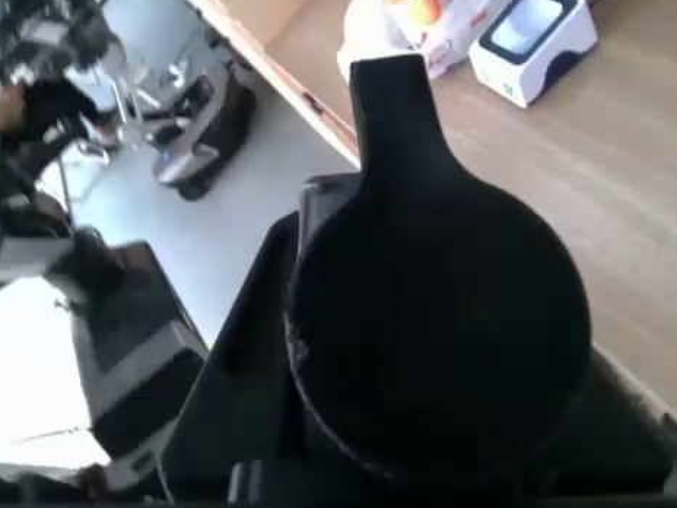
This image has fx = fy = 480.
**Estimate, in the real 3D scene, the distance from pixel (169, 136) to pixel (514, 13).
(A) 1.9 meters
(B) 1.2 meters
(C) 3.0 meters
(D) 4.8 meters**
A

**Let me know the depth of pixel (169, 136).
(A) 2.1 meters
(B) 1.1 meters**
A

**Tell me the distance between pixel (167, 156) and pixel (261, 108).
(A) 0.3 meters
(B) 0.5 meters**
B

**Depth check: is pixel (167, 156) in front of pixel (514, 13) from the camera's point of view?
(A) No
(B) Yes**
A

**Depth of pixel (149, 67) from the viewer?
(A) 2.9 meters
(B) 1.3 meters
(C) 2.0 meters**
A

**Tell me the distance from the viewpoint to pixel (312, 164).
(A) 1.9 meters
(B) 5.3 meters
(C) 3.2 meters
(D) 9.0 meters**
A

